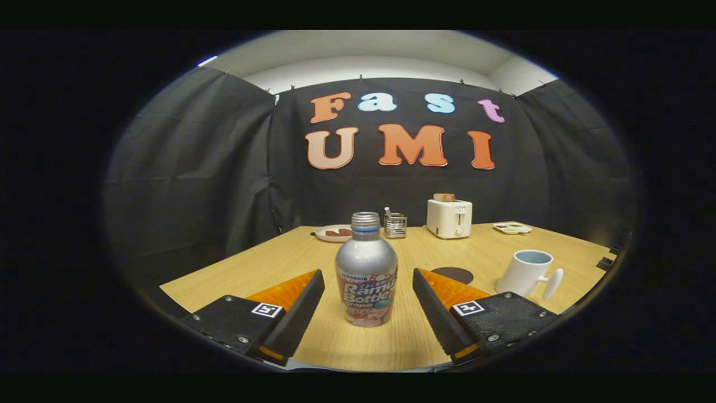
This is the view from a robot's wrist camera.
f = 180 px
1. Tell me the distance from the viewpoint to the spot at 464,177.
0.921 meters
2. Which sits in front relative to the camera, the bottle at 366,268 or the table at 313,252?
The bottle
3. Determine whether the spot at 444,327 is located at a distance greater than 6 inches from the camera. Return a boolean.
False
